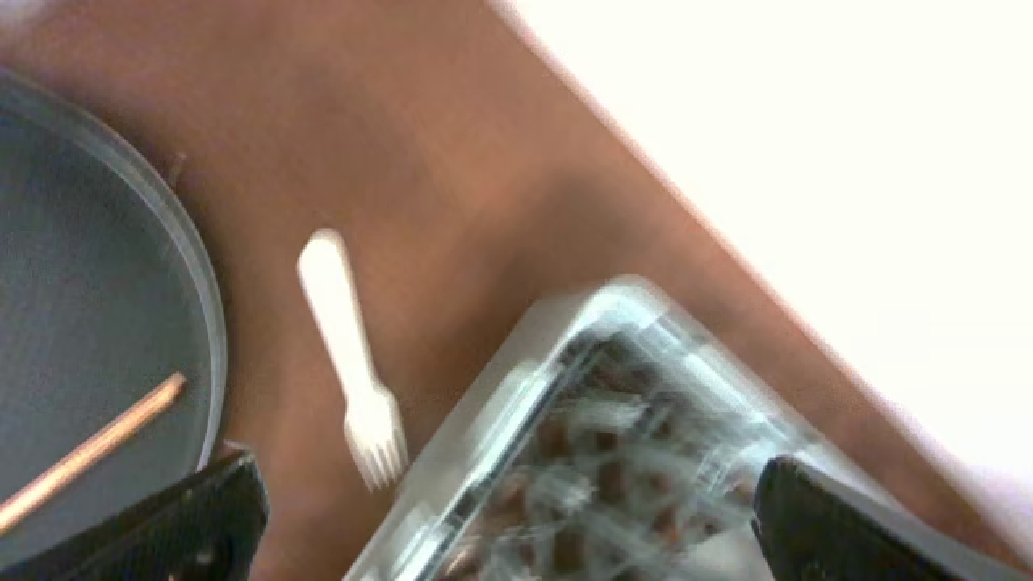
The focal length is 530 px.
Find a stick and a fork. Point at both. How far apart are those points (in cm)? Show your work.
Stick: at (94, 449), depth ≈ 29.7 cm
Fork: at (375, 436), depth ≈ 34.5 cm
Gap across the image ≈ 14.9 cm
Depth gap = 34.5 - 29.7 = 4.8 cm
Straight-line distance = √(gap across the image² + depth gap²) = √(14.9² + 4.8²) = 15.7 cm
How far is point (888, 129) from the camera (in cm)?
30.6
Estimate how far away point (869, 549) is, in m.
0.07
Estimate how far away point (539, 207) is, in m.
0.41
